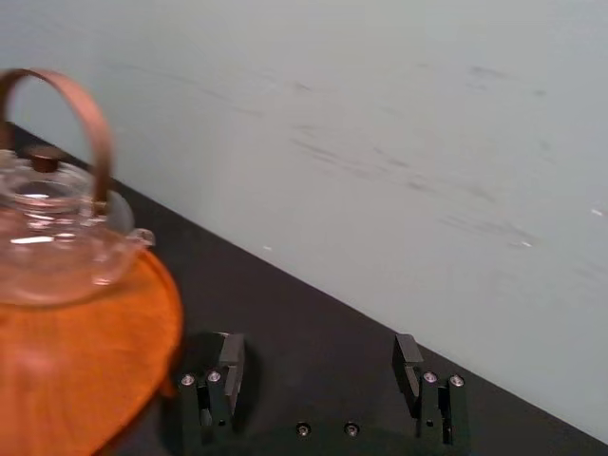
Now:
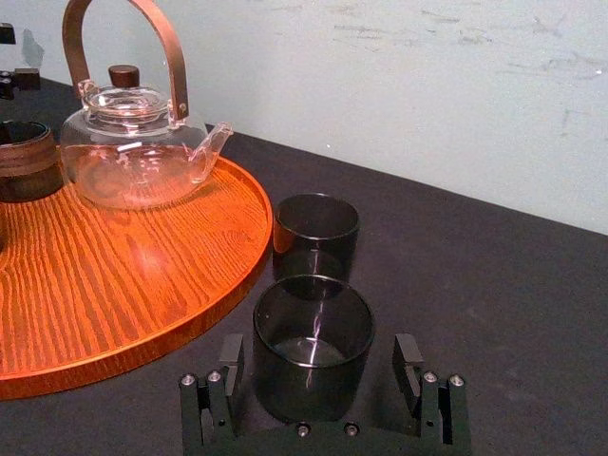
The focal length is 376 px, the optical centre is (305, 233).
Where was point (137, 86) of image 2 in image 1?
[55, 173]
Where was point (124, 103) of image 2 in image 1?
[37, 189]
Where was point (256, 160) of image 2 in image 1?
[188, 253]
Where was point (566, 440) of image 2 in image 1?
out of view
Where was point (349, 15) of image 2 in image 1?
[307, 134]
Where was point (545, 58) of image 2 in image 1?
[483, 220]
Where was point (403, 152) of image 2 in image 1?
[341, 273]
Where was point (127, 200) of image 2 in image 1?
[15, 295]
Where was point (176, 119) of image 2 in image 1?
[92, 215]
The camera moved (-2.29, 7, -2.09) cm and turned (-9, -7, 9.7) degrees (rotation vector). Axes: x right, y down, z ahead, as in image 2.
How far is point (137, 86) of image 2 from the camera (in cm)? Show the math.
Match in image 1: (55, 173)
Lens distortion: small
Corrected for the turn = (55, 173) rotated by (9, 7, -9.7) degrees = (100, 155)
Disparity in y = 155 − 86 = 69 px
Pixels from centre = 155 − 233 = -78 px
Depth = (focal length × move down − pixels from centre × move ahead) ÷ disparity = (376 × 7 − (-78) × (-2.09)) ÷ 69 = (2632 − 163.02) ÷ 69 = 2468.98 ÷ 69 = 35.8 cm
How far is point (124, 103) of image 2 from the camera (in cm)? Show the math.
Match in image 1: (37, 189)
Lens distortion: small
Corrected for the turn = (37, 189) rotated by (9, 7, -9.7) degrees = (88, 174)
Disparity in y = 174 − 103 = 71 px
Pixels from centre = 174 − 233 = -59 px
Depth = (focal length × move down − pixels from centre × move ahead) ÷ disparity = (376 × 7 − (-59) × (-2.09)) ÷ 71 = (2632 − 123.31) ÷ 71 = 2508.69 ÷ 71 = 35.3 cm
